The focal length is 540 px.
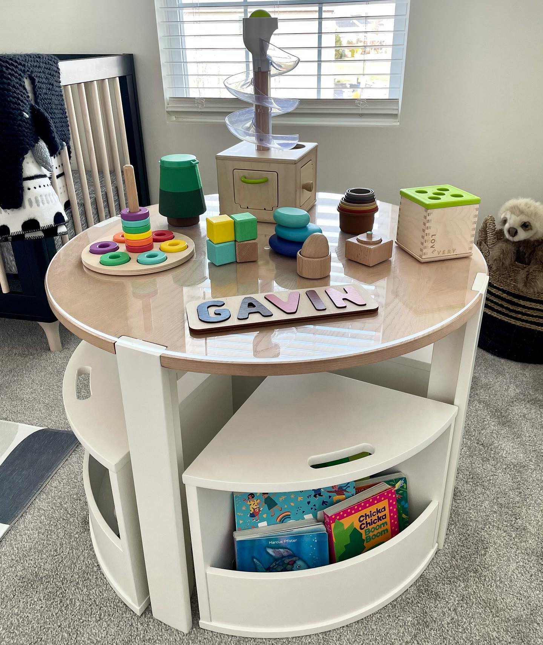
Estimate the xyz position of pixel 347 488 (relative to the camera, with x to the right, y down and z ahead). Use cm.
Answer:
(15, 32, 103)

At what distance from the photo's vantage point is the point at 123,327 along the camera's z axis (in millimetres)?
848

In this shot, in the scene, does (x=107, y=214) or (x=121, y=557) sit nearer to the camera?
(x=121, y=557)

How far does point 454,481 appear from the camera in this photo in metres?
1.15

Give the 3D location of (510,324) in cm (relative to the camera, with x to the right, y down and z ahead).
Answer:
(77, 1, 175)

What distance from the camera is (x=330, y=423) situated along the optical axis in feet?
3.21

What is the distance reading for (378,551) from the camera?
3.11 feet

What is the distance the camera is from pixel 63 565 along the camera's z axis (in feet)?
3.64

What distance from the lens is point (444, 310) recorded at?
2.92 feet

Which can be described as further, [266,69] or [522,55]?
[522,55]

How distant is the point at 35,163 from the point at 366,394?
1.20m

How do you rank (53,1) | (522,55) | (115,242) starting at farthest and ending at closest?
(53,1) → (522,55) → (115,242)

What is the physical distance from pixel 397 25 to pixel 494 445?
1.38 meters

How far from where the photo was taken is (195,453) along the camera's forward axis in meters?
1.09

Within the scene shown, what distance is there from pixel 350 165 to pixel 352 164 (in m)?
0.01

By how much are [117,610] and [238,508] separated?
1.04 ft

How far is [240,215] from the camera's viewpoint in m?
1.05

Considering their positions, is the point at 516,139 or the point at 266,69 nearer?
the point at 266,69

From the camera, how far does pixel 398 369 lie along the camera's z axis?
1.20 meters

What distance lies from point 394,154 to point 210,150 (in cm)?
73

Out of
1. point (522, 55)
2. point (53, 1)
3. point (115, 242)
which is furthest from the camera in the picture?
point (53, 1)

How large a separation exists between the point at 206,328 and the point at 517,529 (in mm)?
868

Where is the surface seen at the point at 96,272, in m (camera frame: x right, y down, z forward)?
(-0.34, -0.10, 1.04)
